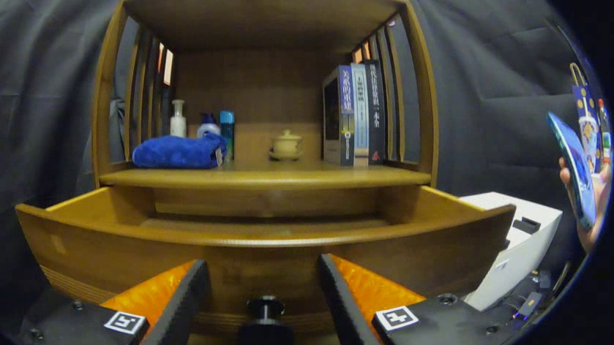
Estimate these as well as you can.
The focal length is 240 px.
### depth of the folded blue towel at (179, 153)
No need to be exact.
45 cm

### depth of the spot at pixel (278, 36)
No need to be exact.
58 cm

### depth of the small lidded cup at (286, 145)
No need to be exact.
67 cm

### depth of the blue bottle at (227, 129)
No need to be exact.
67 cm

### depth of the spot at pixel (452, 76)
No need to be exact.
101 cm

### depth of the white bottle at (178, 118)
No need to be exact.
62 cm

